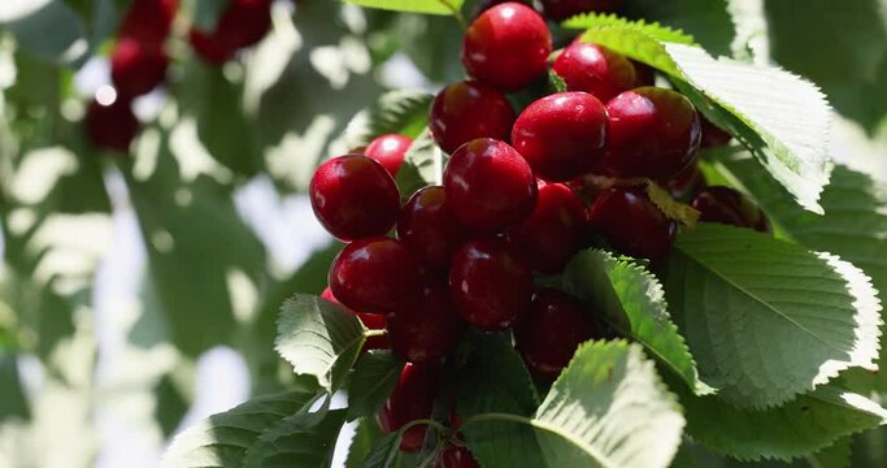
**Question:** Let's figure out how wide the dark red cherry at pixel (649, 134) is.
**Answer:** approximately 2.3 centimetres

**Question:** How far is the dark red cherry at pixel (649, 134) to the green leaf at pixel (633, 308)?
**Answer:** approximately 5.1 centimetres

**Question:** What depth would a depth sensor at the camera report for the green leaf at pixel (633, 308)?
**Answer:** approximately 35.2 centimetres

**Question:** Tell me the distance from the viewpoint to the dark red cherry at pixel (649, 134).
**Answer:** approximately 38.2 centimetres

